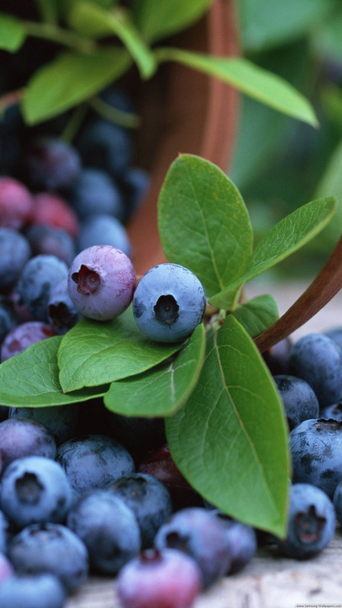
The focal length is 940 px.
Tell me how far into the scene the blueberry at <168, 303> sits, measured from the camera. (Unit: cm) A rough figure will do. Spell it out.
nineteen centimetres
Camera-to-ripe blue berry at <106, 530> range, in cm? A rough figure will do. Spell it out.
seventeen centimetres
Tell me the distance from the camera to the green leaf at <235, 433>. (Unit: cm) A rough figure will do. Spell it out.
eighteen centimetres
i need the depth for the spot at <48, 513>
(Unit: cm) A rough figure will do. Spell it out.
seventeen centimetres
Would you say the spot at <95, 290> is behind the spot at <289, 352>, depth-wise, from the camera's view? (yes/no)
no
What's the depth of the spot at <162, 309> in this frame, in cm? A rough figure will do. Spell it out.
nineteen centimetres
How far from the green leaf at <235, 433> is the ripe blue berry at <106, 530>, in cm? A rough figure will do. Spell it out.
three centimetres
